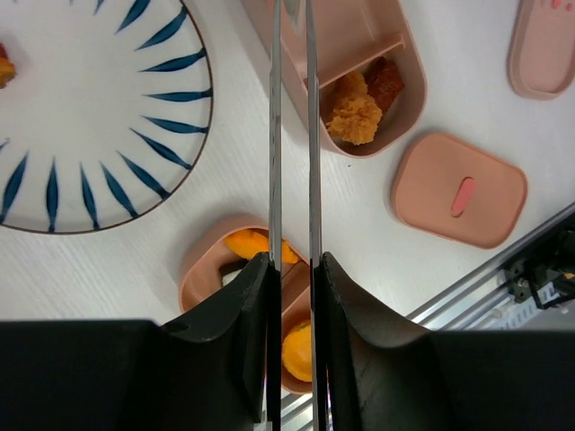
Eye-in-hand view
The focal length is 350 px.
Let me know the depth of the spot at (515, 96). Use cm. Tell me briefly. The spot at (515, 96) is at a depth of 38.6 cm.
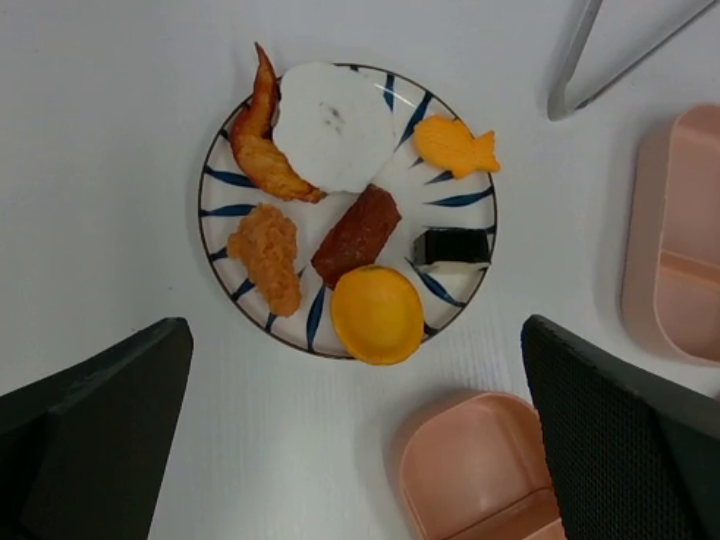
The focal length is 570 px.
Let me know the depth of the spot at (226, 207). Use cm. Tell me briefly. The spot at (226, 207) is at a depth of 37.1 cm.
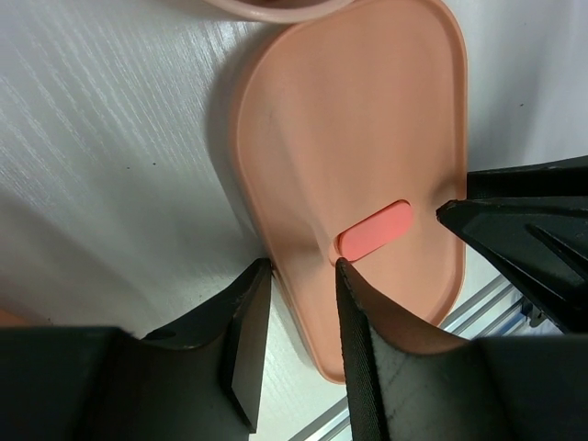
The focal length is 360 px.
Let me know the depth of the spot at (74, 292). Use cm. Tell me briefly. The spot at (74, 292) is at a depth of 11.7 cm.
